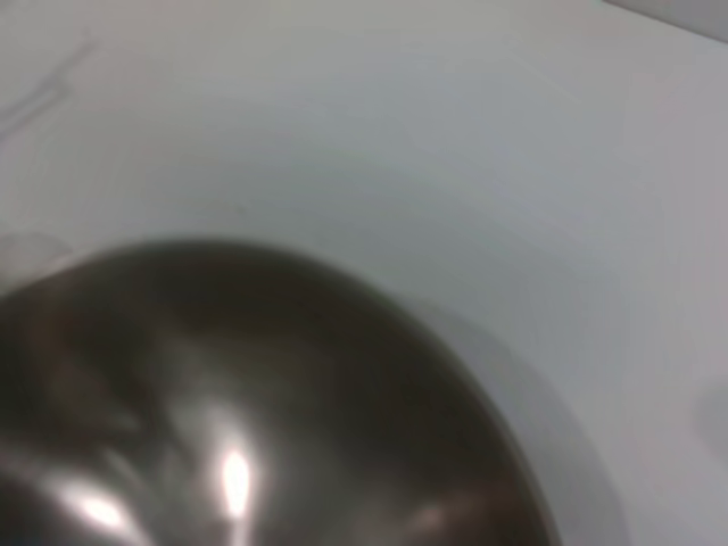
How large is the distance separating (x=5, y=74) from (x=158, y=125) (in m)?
0.09

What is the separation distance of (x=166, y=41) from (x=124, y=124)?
5.5 centimetres

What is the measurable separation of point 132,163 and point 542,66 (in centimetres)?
20.8

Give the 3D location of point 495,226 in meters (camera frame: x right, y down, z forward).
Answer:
(0.056, -0.022, 0.311)

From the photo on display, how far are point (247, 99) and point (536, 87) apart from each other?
145 mm

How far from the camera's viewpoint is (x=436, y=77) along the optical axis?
0.35m

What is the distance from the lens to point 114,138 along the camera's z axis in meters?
0.34

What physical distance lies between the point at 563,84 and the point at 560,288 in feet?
0.37

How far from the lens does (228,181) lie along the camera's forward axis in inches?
12.92

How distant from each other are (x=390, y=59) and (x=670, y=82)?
13.8 centimetres

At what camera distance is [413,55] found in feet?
1.17

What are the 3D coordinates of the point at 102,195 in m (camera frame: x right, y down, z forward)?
(-0.127, -0.038, 0.329)

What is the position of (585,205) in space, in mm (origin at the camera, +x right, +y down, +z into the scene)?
(96, -31, 313)

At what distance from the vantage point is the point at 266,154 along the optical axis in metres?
0.34

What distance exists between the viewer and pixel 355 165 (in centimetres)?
33.1

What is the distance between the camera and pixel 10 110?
1.162 ft

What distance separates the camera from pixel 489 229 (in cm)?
31.1

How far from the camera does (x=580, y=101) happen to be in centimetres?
33.8
